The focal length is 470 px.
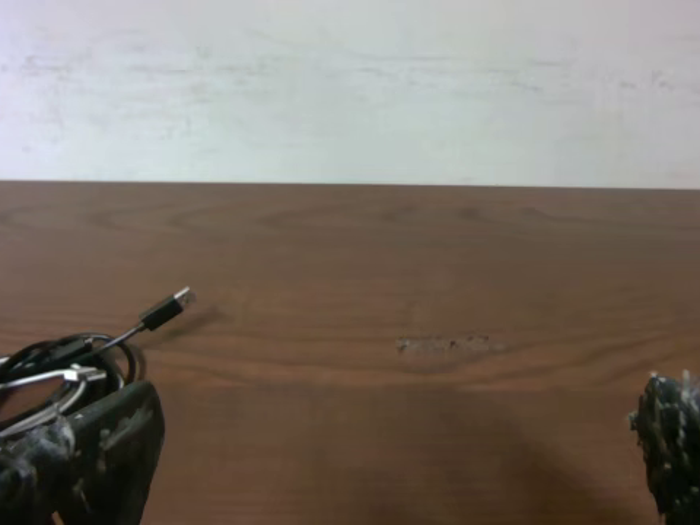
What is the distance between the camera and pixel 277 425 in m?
0.30

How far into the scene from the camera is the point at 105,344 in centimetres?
34.6

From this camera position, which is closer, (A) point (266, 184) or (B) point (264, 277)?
(B) point (264, 277)

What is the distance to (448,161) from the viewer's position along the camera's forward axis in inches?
22.92

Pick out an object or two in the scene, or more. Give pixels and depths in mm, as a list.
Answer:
- coil (29, 382): 330 mm
- white wall (395, 88): 544 mm

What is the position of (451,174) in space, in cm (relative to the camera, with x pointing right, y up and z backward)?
(12.9, 11.2, -59.1)

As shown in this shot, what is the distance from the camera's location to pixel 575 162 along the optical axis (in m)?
0.56

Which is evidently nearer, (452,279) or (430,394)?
(430,394)

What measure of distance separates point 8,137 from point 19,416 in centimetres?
46.1

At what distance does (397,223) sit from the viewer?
0.52 m

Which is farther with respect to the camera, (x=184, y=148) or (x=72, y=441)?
(x=184, y=148)

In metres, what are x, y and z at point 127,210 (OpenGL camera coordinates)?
(-0.256, 0.060, -0.569)

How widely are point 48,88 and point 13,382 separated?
40.9 cm

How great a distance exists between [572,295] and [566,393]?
0.384 ft

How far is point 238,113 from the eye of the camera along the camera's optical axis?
578 millimetres

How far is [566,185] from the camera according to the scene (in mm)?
582

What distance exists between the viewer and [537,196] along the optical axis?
0.56 metres

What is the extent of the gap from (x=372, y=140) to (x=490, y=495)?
0.43 m
